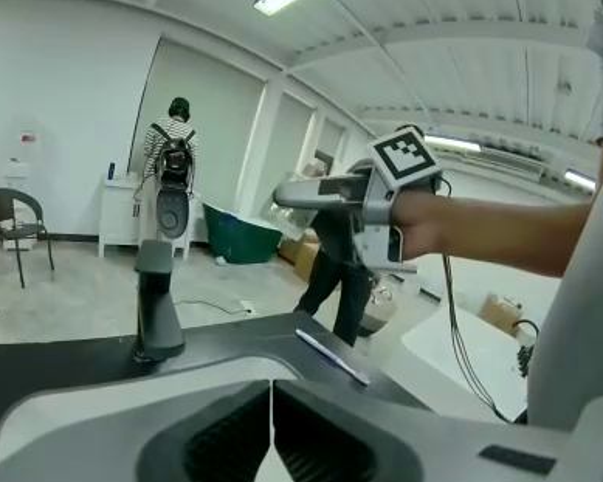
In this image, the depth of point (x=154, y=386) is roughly 0.23 meters.
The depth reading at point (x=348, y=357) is 0.43 meters.
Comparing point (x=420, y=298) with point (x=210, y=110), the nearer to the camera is point (x=210, y=110).
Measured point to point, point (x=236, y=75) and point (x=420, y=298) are 4.63 meters apart.
